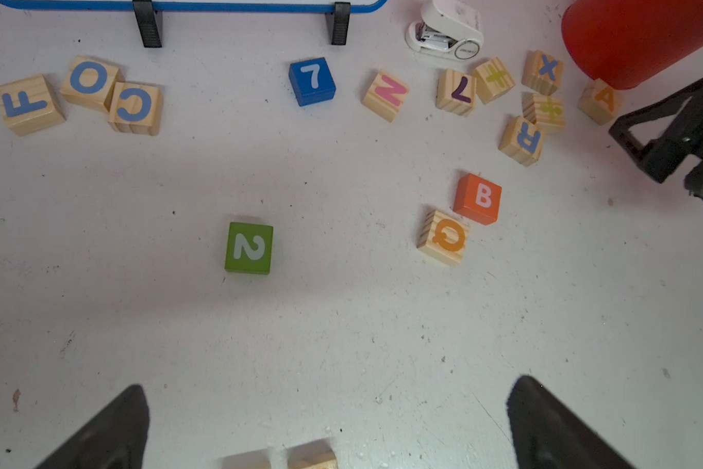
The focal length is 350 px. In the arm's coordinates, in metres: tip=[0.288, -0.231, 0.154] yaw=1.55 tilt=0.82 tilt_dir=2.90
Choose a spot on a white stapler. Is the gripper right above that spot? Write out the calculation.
White stapler: at (448, 35)
Where the gripper would land: (265, 364)
Gap right in the image ≈ 0.147 m
Gap up in the image ≈ 0.248 m
Image right, in the arm's axes = (cos(yaw), sin(yaw)) = (cos(1.55), sin(1.55)) = (0.021, 1.000)
Image up, in the arm's axes = (-sin(yaw), cos(yaw)) = (-1.000, 0.021)
Move = gap right × image right + gap up × image up = 0.147 × (0.021, 1.000) + 0.248 × (-1.000, 0.021) = (-0.245, 0.152) m
Goal = tip + move = (0.288, -0.231) + (-0.245, 0.152) = (0.043, -0.079) m
Distance to move = √((-0.245)² + 0.152²) = 0.288 m
Lined up (within 0.02 m)? 0.288 ≥ 0.02, so no
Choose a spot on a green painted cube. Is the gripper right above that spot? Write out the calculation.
Green painted cube: at (249, 239)
Where the gripper would land: (265, 364)
Gap right in the image ≈ -0.016 m
Gap up in the image ≈ 0.074 m
Image right, in the arm's axes = (cos(yaw), sin(yaw)) = (cos(1.55), sin(1.55)) = (0.021, 1.000)
Image up, in the arm's axes = (-sin(yaw), cos(yaw)) = (-1.000, 0.021)
Move = gap right × image right + gap up × image up = -0.016 × (0.021, 1.000) + 0.074 × (-1.000, 0.021) = (-0.074, -0.014) m
Goal = tip + move = (0.288, -0.231) + (-0.074, -0.014) = (0.214, -0.245) m
Distance to move = √((-0.074)² + (-0.014)²) = 0.075 m
Lined up (within 0.02 m)? 0.075 ≥ 0.02, so no
